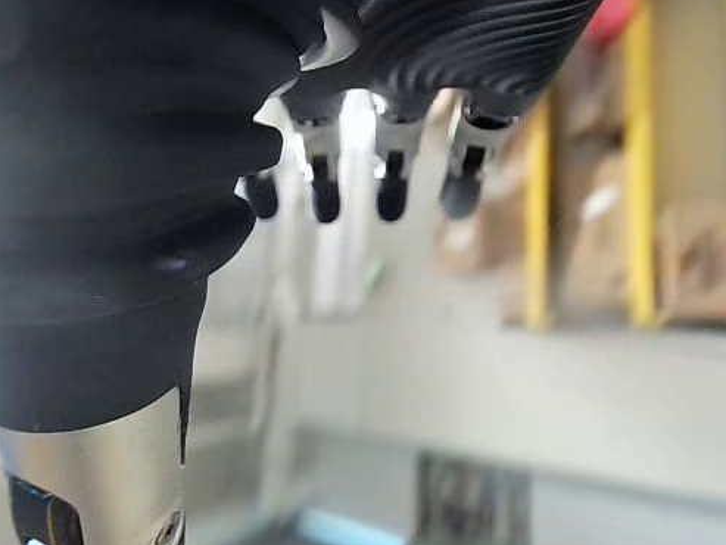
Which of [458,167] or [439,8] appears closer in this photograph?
[439,8]

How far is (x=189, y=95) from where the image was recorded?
0.058 m

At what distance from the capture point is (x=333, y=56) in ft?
0.225

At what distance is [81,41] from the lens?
0.043 meters

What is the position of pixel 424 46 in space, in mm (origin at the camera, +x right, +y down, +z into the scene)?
(11, -40, 80)

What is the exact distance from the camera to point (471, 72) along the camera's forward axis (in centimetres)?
8.8

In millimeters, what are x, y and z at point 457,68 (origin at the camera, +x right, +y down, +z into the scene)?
(18, -39, 87)

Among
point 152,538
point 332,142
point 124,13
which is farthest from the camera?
point 332,142

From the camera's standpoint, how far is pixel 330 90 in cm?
10.0

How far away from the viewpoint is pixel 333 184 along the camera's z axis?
0.164m

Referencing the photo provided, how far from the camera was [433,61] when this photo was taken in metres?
0.084

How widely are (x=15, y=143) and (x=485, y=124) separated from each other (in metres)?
0.116

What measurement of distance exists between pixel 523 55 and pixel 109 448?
0.105m

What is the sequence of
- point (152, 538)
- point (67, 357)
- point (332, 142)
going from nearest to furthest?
1. point (67, 357)
2. point (152, 538)
3. point (332, 142)

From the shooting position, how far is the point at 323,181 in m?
0.161

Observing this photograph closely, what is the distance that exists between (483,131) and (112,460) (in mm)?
125

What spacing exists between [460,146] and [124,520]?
0.138m

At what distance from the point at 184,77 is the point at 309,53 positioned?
0.064ft

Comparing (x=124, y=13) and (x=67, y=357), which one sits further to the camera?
(x=67, y=357)

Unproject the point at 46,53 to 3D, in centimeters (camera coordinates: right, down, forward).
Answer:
(-3.1, -2.1, 4.1)

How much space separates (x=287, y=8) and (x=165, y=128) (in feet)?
0.073

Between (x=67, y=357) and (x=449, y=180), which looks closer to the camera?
(x=67, y=357)

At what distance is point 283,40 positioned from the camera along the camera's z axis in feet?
0.194
